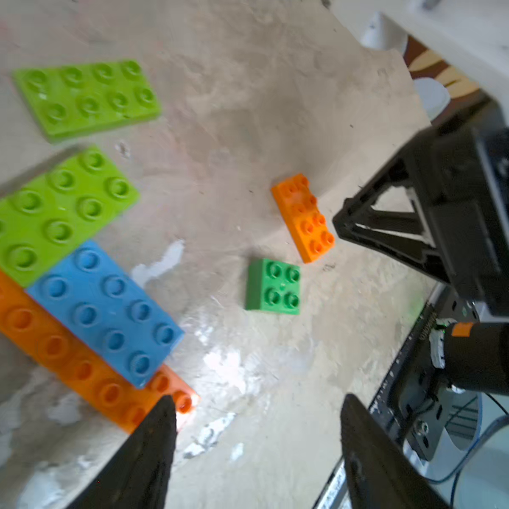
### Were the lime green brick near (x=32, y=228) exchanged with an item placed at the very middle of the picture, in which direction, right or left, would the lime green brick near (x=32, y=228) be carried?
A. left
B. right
B

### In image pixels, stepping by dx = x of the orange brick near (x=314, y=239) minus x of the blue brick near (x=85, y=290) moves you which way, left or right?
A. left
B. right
B

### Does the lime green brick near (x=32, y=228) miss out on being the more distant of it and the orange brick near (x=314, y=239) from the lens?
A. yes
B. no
A

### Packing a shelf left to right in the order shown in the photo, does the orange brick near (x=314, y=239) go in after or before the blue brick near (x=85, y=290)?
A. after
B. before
A

